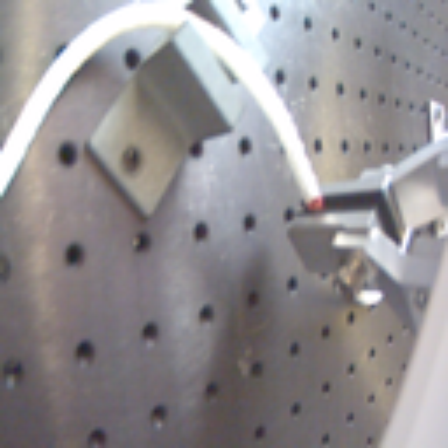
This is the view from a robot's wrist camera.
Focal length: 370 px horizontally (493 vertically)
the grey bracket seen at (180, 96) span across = 1 in
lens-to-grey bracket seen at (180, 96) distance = 5 in
